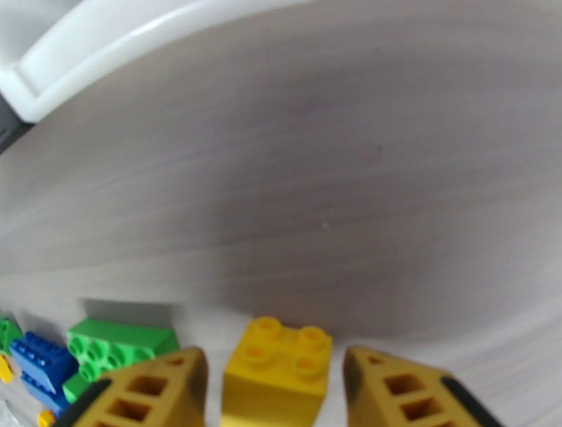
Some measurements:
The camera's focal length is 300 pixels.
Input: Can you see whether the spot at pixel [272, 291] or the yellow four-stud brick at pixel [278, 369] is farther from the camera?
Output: The spot at pixel [272, 291] is further away.
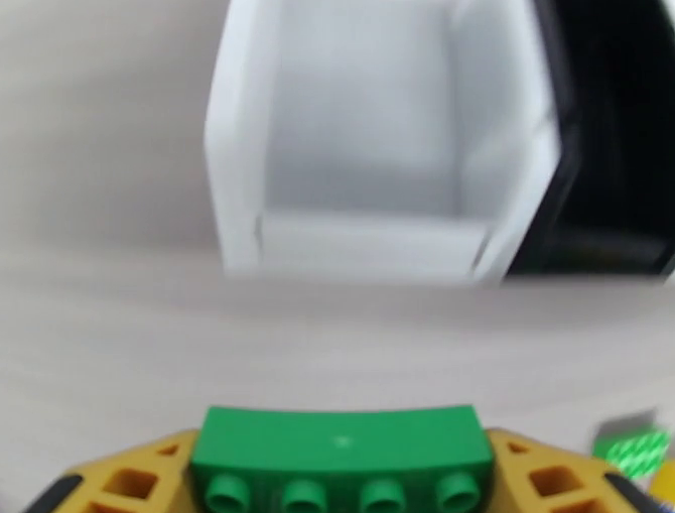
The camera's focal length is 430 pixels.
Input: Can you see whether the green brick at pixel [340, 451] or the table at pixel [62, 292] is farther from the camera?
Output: The table is further away.
